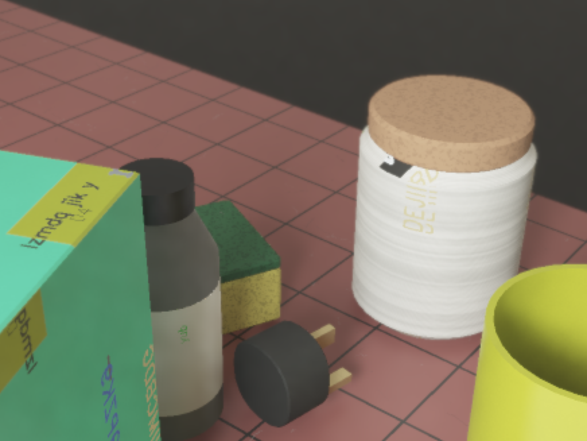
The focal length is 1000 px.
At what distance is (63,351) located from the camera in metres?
0.26

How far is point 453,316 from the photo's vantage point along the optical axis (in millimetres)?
477

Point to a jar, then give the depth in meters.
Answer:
(440,202), 0.445 meters

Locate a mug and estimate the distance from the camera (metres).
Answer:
(568, 436), 0.325 metres

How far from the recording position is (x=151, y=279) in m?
0.39

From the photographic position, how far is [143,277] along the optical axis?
0.31 meters

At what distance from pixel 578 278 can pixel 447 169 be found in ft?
0.27

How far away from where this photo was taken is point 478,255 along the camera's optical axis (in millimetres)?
461

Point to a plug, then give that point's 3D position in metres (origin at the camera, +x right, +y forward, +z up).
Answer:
[286, 371], at (-0.003, 0.417, -0.063)

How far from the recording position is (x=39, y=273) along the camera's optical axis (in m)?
0.25

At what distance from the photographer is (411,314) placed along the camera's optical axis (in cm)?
48.0

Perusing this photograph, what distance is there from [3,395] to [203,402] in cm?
19.8

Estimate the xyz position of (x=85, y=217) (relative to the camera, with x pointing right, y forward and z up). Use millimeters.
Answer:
(-54, 271, 1)

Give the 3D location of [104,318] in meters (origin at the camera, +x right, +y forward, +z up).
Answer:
(-0.052, 0.285, -0.027)

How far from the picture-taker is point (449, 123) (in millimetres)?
451
